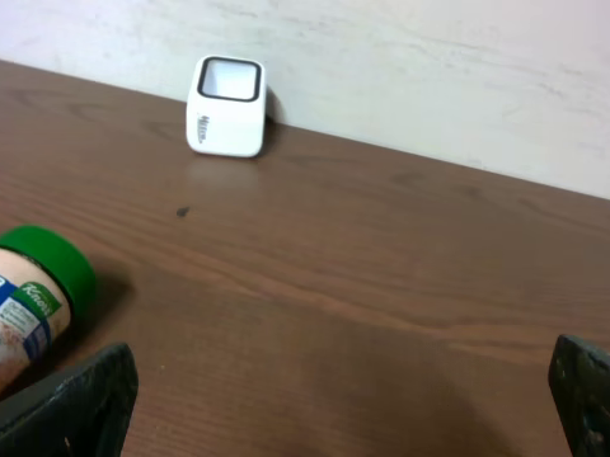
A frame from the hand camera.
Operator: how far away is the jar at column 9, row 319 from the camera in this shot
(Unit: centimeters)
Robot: 21.6 cm
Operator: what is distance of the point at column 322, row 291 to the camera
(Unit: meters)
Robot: 0.332 m
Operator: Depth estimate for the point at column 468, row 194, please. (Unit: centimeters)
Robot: 49.5 cm
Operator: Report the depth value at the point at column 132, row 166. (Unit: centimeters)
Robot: 45.6 cm
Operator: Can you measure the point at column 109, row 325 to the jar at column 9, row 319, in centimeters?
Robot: 7.4 cm
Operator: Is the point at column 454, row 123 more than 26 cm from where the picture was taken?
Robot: Yep
